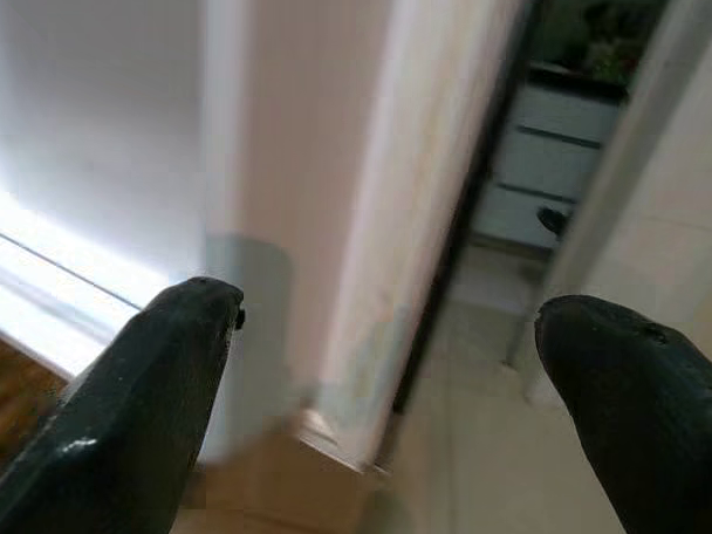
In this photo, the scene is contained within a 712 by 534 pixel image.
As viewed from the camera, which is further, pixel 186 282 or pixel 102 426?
pixel 186 282

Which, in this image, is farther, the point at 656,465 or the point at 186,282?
the point at 186,282

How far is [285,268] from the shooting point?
0.451ft

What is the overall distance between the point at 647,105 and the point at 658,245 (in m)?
0.264

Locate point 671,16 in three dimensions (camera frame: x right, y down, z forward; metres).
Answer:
(0.564, -0.447, 0.840)

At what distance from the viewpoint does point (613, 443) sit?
7.5 cm

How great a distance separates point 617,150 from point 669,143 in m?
0.096

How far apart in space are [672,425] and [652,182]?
97.1cm

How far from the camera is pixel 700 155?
85.0cm

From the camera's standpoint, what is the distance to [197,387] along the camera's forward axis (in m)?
0.077

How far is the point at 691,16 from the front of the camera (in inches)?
32.47

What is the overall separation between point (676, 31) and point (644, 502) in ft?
3.408

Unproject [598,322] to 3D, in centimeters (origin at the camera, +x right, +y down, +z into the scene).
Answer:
(4.2, 1.0, 8.1)

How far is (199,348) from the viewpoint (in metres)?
0.077

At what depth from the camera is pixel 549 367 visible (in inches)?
3.79

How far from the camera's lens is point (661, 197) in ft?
2.878

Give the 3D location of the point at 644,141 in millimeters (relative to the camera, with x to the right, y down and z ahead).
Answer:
(539, -235, 878)

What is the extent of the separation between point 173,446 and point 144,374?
0.014m

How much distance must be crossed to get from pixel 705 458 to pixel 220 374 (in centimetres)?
7.8

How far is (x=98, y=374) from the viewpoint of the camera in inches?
2.48
